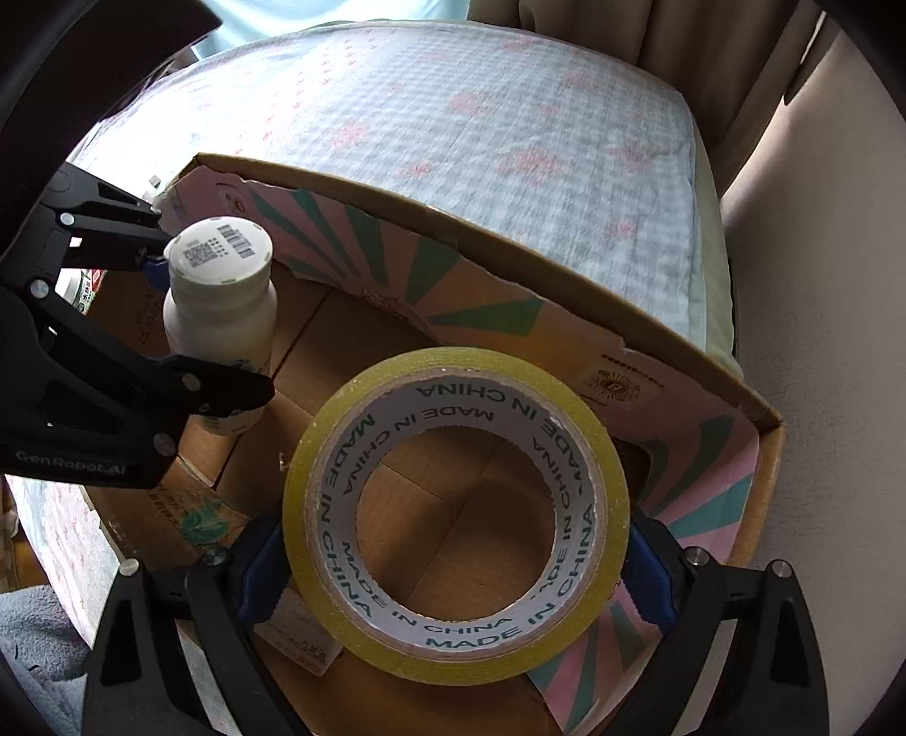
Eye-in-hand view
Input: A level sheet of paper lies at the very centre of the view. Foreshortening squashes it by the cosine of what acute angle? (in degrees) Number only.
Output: 17
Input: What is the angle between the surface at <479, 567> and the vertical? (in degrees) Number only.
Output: 86
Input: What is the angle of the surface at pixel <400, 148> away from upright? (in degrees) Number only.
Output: 90
